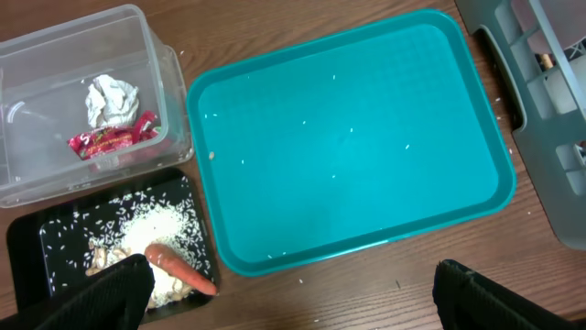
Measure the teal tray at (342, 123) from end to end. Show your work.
Physical size ≈ 41.1 cm
Edge pixels: (203, 181), (488, 103)
Apparent size = √((488 − 203)² + (181 − 103)²) = 295 px
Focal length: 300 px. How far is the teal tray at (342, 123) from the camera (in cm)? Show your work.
Distance from the camera = focal length × physical size ÷ apparent size = 300 × 41.1 ÷ 295 = 41.8 cm
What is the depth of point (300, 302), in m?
0.407
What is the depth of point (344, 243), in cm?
40.6
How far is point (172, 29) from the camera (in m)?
0.476
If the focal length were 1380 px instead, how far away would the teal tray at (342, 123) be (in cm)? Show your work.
Distance from the camera = focal length × physical size ÷ apparent size = 1380 × 41.1 ÷ 295 = 192.3 cm
